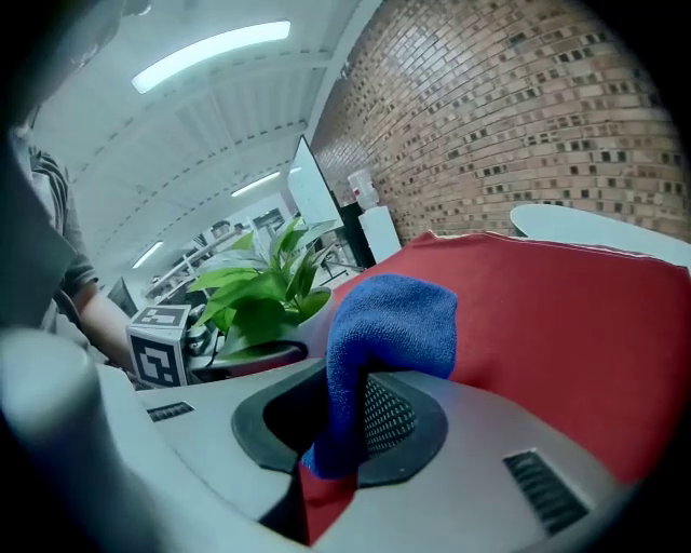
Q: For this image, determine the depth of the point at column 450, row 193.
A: 1.19 meters
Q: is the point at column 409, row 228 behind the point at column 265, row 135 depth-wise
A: nope
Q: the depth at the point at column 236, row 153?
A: 2.66 meters
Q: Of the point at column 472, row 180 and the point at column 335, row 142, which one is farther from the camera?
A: the point at column 335, row 142
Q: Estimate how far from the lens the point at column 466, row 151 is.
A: 0.85 meters
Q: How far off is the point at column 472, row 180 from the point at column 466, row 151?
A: 0.23 meters
